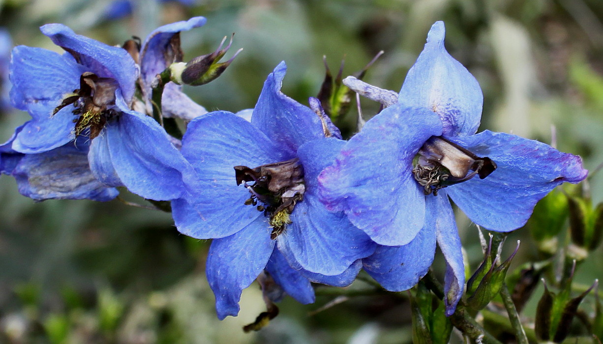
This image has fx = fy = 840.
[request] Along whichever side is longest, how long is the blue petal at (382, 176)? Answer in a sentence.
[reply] The longest side of the blue petal at (382, 176) is approximately 2 centimeters.
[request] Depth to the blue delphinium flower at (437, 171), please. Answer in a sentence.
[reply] The estimated depth of the blue delphinium flower at (437, 171) from the camera is 14 centimeters.
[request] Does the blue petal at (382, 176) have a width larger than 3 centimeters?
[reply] Nope.
